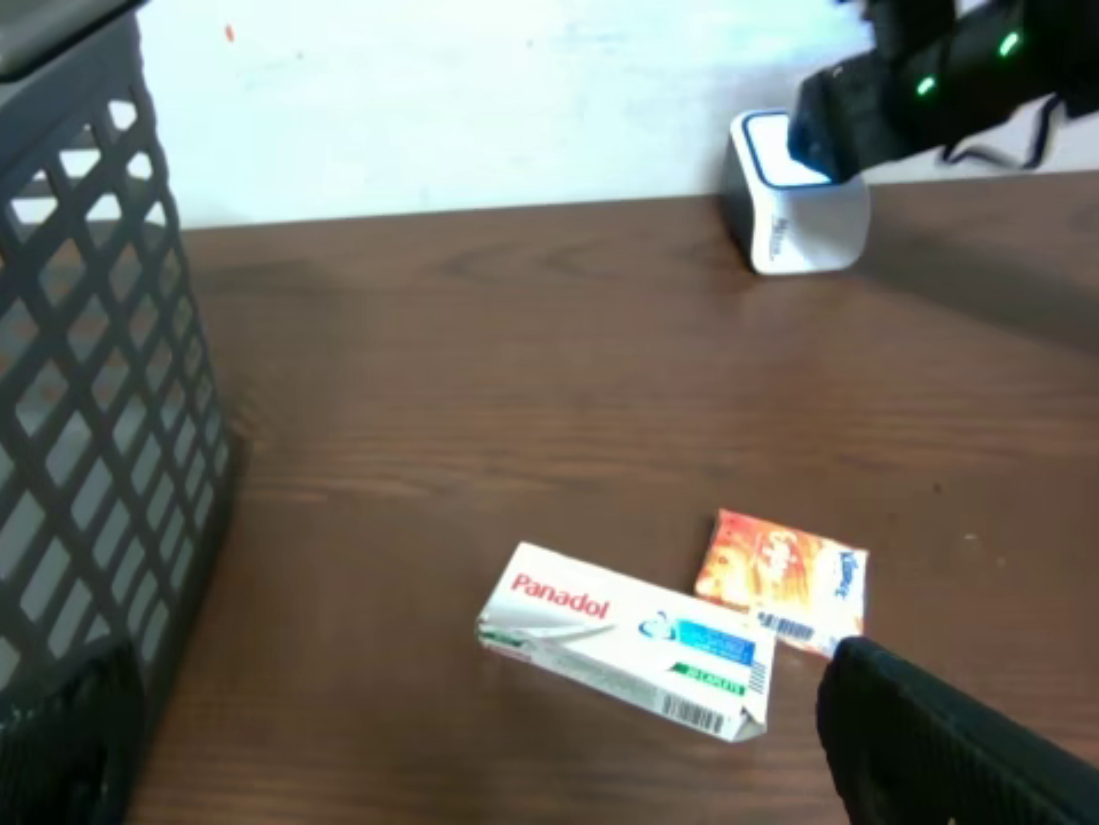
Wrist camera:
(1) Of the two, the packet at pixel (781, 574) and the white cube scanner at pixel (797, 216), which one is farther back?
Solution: The white cube scanner
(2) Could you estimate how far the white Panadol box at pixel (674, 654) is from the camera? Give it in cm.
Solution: ~33cm
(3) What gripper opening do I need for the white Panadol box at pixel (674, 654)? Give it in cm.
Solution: ~5cm
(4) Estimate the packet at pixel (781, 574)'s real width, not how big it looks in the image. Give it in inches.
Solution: ~3in
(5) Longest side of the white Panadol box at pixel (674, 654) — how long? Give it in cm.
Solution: ~13cm
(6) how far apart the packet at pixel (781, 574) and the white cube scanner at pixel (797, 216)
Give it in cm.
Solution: ~30cm
